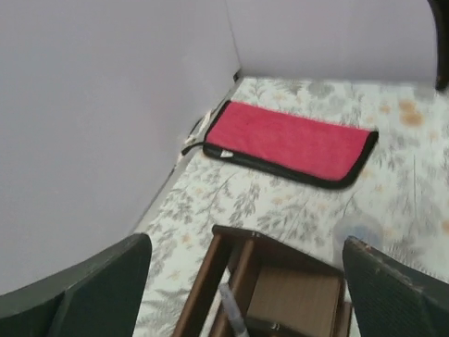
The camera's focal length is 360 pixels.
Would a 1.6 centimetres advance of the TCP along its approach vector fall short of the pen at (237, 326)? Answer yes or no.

Yes.

